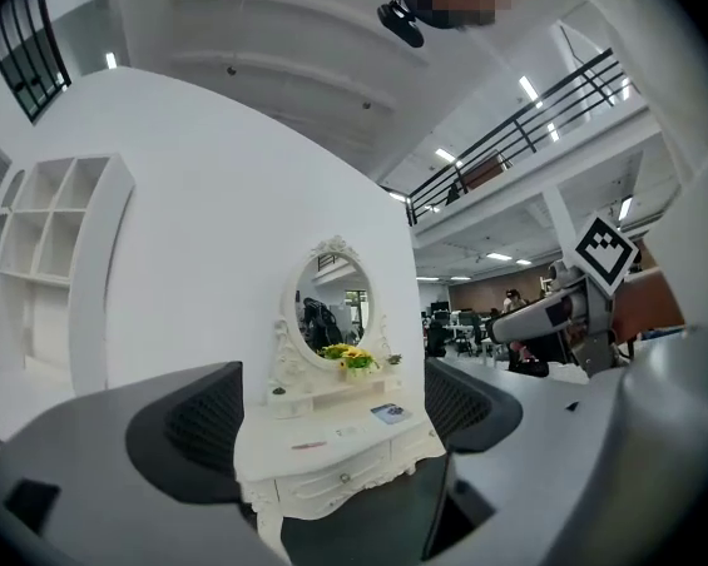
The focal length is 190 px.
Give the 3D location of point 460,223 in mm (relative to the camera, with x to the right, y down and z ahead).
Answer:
(1862, -1007, 2974)

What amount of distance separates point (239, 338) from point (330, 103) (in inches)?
202.21

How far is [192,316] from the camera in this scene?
70.5 cm

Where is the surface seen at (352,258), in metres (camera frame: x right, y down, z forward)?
(-0.007, -0.138, 1.063)

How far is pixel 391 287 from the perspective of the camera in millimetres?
1227

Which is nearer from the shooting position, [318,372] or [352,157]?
[318,372]

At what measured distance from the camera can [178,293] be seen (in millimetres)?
684

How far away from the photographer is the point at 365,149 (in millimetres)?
4749

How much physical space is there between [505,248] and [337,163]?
17.323 feet

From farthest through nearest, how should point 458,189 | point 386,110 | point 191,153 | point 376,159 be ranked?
point 376,159
point 386,110
point 458,189
point 191,153

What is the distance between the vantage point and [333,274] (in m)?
1.055

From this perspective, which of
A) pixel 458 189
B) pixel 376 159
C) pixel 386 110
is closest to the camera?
pixel 458 189

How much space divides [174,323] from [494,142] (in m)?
4.817

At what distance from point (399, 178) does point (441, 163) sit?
55.59 inches

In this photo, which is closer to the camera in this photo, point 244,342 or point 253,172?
point 244,342

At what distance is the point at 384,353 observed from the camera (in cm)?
105.9

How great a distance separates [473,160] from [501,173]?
2.763 feet

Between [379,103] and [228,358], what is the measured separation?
5389mm

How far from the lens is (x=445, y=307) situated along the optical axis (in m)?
5.910

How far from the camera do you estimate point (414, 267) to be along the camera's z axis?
4.586 feet

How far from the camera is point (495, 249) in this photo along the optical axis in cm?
438.2

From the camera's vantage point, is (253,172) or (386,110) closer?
(253,172)

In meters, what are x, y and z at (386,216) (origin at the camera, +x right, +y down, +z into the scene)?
(0.249, -0.501, 1.359)
